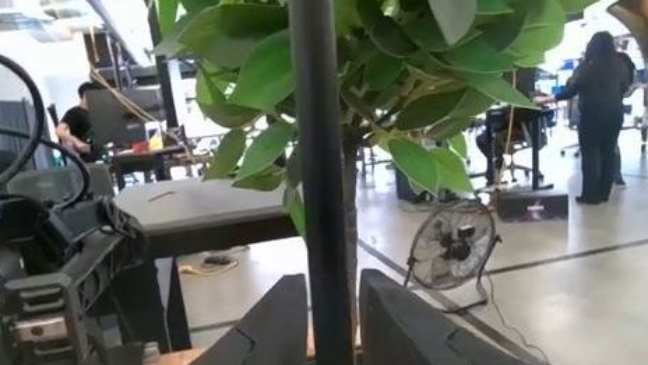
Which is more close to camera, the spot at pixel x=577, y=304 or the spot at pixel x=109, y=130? Going with the spot at pixel x=577, y=304.
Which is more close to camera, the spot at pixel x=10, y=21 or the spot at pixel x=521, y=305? Going with the spot at pixel x=521, y=305.
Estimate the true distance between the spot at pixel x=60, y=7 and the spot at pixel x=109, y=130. Around 6.5 ft, point to point.
